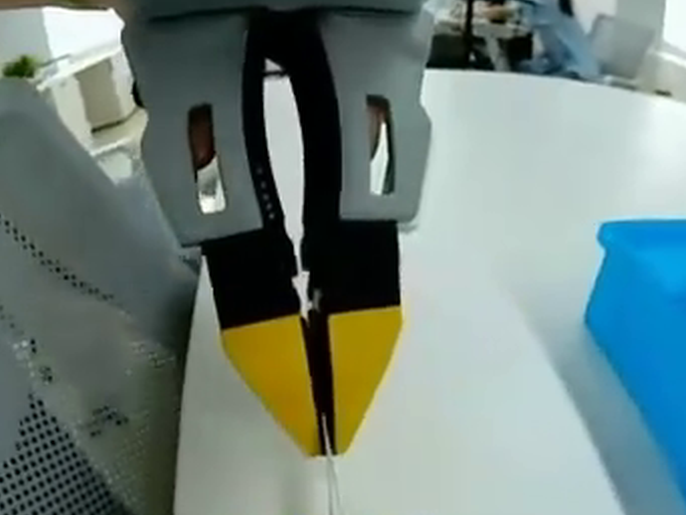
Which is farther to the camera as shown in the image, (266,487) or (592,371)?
(592,371)

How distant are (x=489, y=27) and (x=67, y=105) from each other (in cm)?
289.7

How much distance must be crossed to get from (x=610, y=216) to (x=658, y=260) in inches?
4.22

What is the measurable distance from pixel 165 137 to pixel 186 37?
0.03 meters

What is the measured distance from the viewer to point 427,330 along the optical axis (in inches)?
7.56

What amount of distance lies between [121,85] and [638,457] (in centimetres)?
432.6

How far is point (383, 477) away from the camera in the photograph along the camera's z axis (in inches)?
5.33

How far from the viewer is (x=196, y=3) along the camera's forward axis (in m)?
0.09

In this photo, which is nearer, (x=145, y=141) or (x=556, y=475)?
(x=145, y=141)

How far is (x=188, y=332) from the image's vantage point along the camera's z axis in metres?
0.22

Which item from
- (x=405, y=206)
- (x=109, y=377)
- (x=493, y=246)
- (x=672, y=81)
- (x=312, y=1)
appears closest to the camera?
(x=312, y=1)

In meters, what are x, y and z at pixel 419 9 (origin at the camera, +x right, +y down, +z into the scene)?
(0.020, -0.067, 0.099)

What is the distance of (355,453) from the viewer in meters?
0.14

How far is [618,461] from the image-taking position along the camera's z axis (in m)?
0.13

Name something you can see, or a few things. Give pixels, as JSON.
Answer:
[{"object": "tweezers", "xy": [330, 479]}]

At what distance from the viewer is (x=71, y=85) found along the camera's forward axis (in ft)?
8.82

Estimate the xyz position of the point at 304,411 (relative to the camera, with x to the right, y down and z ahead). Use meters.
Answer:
(-0.011, 0.042, 0.112)

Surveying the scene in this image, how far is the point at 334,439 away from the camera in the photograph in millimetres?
117
